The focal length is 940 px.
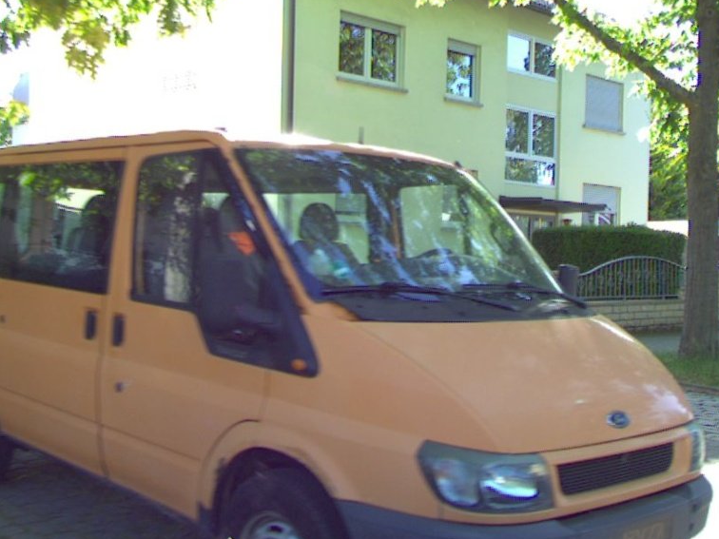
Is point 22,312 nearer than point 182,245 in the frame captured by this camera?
No

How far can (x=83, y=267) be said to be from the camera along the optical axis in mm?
4554

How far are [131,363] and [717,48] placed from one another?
10.2m

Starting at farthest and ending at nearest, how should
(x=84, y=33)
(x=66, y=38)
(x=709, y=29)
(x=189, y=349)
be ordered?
(x=709, y=29) > (x=66, y=38) > (x=84, y=33) > (x=189, y=349)

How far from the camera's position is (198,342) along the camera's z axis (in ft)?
12.6

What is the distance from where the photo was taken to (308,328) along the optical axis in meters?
3.44

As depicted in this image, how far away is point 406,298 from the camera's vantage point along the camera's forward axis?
3565 millimetres

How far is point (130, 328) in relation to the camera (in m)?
4.20

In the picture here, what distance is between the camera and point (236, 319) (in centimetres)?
348

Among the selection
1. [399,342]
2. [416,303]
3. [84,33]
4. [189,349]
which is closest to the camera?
[399,342]

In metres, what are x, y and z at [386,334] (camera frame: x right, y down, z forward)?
(0.08, 0.22, 3.35)

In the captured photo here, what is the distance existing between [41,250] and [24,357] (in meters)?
0.57

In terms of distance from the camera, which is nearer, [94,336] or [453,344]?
[453,344]

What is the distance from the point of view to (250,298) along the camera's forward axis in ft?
11.3

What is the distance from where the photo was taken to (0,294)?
202 inches

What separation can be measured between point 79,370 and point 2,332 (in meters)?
0.87

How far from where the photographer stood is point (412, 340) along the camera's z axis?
3341 millimetres

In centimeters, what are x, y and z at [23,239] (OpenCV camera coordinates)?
(-187, -16, 505)

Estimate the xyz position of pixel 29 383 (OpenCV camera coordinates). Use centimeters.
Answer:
(-176, 58, 486)

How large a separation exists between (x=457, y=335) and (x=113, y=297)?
1714 millimetres

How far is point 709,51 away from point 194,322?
1031cm

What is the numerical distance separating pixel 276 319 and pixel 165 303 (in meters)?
0.78

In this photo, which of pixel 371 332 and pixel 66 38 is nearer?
pixel 371 332
